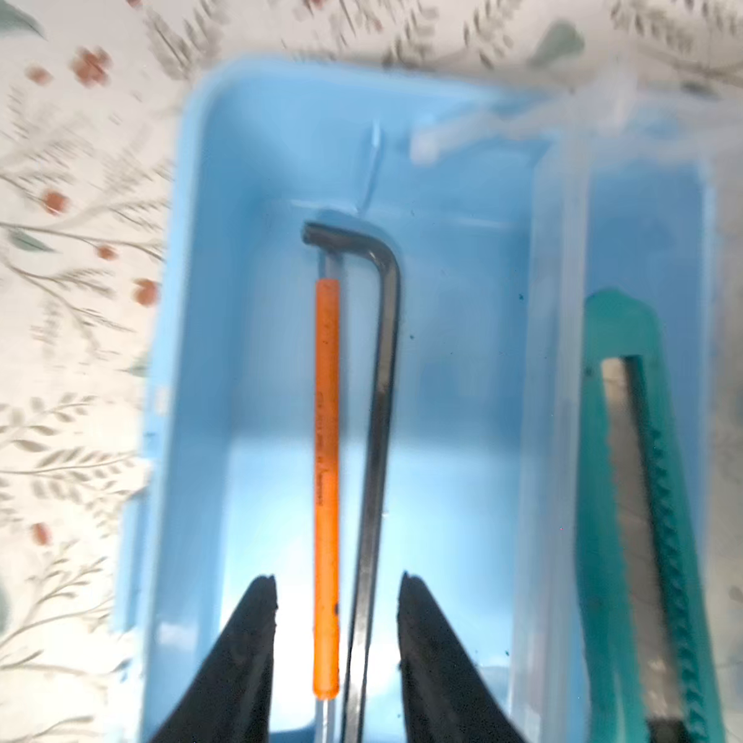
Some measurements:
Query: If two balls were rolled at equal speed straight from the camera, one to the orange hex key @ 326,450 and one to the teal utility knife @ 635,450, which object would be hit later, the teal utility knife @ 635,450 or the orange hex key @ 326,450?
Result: the orange hex key
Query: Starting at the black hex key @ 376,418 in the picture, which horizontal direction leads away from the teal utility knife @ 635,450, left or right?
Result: left
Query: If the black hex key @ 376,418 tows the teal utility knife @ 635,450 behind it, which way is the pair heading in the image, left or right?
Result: left
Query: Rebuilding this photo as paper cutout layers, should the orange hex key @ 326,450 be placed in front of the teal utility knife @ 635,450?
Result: no
